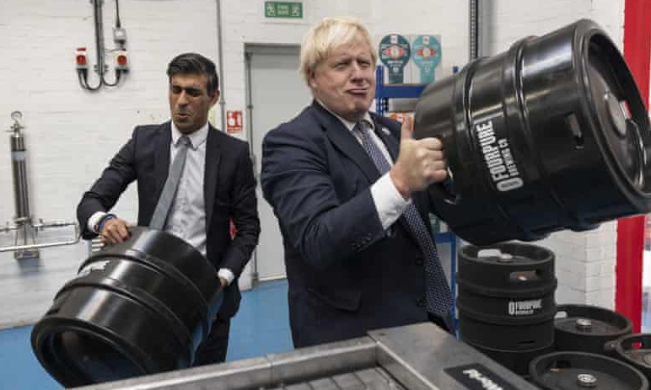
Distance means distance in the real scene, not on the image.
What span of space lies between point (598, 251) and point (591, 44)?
7.46ft

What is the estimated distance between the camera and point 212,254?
2181mm

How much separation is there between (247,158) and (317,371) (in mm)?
1449

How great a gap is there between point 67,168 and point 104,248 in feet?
11.4

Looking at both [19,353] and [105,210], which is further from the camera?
[19,353]

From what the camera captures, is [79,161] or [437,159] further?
[79,161]

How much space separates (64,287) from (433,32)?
3657 millimetres

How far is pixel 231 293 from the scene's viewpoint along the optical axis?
2.21 metres

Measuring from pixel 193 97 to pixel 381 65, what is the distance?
1765mm

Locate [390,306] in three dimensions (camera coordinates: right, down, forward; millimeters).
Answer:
(152, 263, 1361)

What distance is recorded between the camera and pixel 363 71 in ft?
4.77

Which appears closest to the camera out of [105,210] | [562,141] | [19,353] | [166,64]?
[562,141]

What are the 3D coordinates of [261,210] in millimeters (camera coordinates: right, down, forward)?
(-576, 137, 5197)

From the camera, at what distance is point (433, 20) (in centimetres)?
424

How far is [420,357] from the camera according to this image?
98 centimetres

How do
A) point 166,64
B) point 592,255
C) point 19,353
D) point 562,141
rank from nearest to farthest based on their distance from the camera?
1. point 562,141
2. point 592,255
3. point 19,353
4. point 166,64

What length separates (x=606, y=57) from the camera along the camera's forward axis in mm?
1072

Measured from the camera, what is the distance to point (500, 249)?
2198 millimetres

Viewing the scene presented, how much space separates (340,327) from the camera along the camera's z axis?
137 centimetres

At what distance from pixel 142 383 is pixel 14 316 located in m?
4.05

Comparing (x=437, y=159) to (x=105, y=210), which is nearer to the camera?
(x=437, y=159)

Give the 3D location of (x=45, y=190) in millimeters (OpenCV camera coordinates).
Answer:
(-2130, -32, 4346)

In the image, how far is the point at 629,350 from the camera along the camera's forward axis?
144 cm
